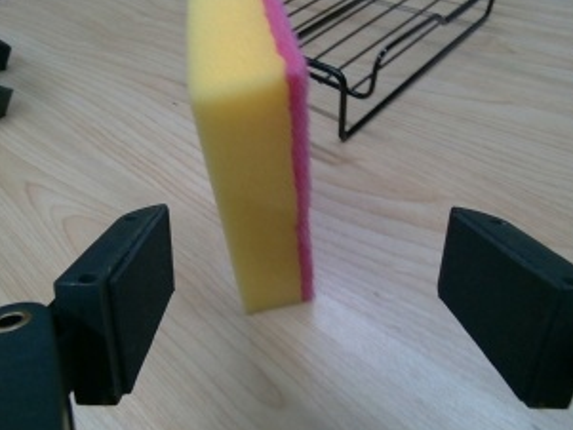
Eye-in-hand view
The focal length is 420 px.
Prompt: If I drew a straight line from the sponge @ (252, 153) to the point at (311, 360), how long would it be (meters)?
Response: 0.092 meters

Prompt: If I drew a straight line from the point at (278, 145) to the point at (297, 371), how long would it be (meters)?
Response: 0.093 meters

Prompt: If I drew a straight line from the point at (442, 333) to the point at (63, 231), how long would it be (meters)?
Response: 0.193 meters

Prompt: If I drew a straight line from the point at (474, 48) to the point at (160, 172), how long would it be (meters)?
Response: 0.244 meters

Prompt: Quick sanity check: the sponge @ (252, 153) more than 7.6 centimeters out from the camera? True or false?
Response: True

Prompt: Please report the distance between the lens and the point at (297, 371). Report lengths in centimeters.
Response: 16.0 centimeters

